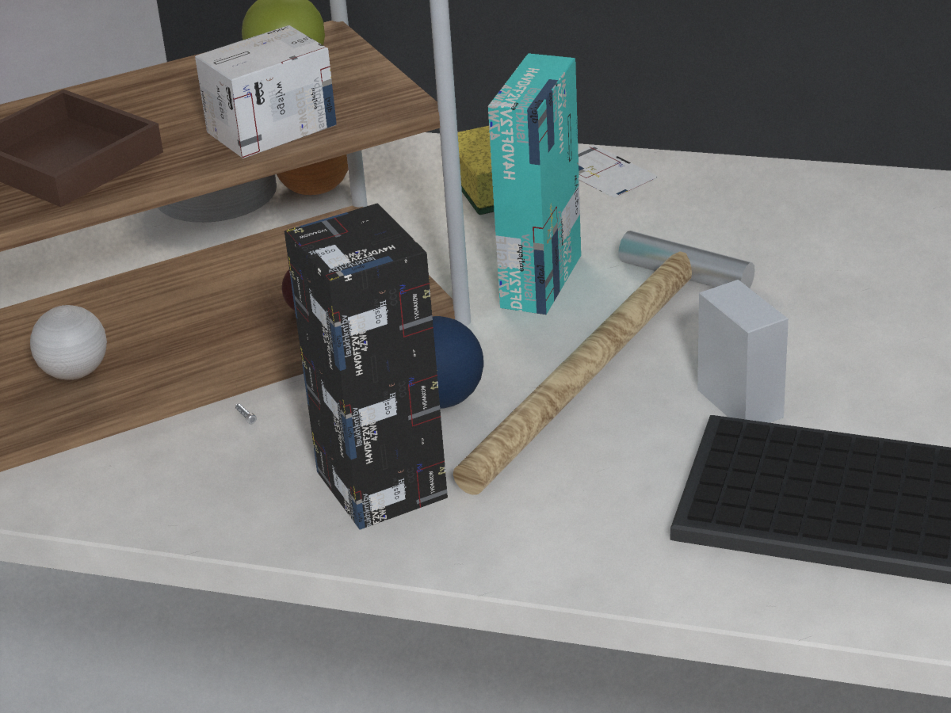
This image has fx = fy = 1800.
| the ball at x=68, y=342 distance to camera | 1.34 m |
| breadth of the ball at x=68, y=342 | 0.06 m |
